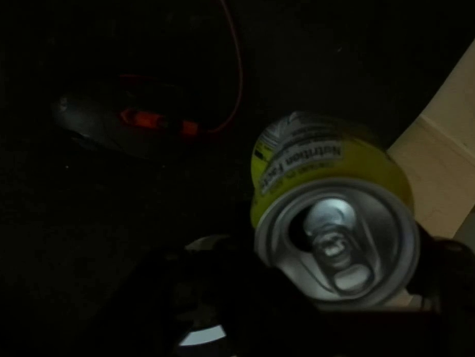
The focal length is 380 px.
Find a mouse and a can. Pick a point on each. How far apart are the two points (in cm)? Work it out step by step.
Mouse: pixel (127, 120), depth: about 28.5 cm
Can: pixel (379, 215), depth: about 12.7 cm
Offset across the image: about 14.8 cm
Depth offset = 28.5 - 12.7 = 15.8 cm
Total distance = sqrt(offset across the image^2 + depth offset^2) = sqrt(14.8^2 + 15.8^2) = 21.6 cm
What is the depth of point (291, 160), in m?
0.137
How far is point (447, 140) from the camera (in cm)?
34.9
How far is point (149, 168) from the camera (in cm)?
32.3
